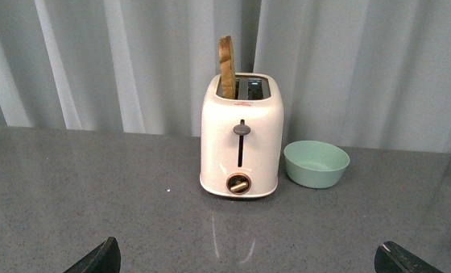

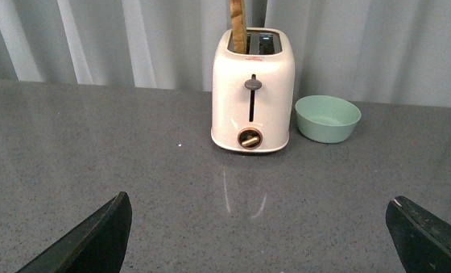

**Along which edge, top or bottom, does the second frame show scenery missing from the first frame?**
Bottom

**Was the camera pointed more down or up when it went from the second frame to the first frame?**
Up

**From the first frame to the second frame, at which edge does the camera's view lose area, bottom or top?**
Top

